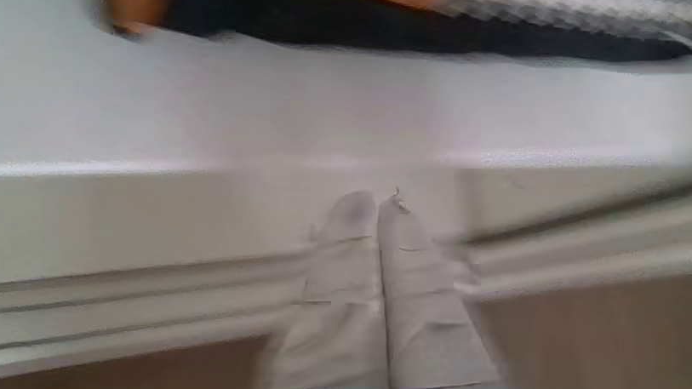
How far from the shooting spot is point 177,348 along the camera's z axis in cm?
76.8

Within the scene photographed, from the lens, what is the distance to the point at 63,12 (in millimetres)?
289

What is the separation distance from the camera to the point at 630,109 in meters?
0.520

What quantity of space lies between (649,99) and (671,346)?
41.34 inches

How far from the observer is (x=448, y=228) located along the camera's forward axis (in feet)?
3.185

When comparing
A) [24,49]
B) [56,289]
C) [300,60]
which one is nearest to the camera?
[24,49]

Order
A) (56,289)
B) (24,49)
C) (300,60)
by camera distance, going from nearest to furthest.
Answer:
(24,49)
(300,60)
(56,289)

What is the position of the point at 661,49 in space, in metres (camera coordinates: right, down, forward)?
(0.216, -0.098, 0.397)

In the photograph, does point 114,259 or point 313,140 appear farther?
point 114,259

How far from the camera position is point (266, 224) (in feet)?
2.652

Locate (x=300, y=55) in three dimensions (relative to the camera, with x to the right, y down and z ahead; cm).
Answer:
(-3.0, -8.7, 35.4)

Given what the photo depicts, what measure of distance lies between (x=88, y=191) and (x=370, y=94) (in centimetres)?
47.5

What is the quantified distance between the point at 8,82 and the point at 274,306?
559 mm

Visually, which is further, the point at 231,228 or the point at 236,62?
the point at 231,228

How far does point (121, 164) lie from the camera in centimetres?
28.3

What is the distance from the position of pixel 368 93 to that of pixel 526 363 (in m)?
0.912

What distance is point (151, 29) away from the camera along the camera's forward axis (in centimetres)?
31.0

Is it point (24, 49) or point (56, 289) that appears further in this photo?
point (56, 289)

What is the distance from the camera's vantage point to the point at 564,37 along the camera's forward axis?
36.4 centimetres

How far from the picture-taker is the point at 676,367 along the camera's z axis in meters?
1.331

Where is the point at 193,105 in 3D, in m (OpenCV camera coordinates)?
(-0.086, -0.050, 0.311)

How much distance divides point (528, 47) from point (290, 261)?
0.523m

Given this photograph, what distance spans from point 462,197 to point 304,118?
26.49 inches
